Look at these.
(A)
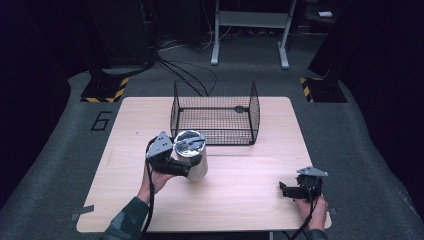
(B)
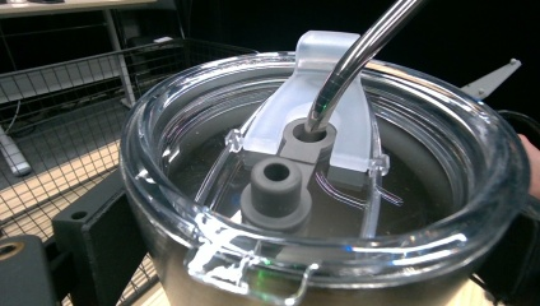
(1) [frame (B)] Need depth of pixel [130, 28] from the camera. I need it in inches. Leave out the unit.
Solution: 92.7
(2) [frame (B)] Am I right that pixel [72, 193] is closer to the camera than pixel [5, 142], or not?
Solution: Yes.
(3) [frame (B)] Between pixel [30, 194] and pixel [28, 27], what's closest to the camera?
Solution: pixel [30, 194]
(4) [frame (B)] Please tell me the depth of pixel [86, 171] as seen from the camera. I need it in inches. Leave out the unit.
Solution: 16.0
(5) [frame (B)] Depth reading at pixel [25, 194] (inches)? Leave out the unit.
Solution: 14.2
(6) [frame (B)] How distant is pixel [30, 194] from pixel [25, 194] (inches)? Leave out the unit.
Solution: 0.2
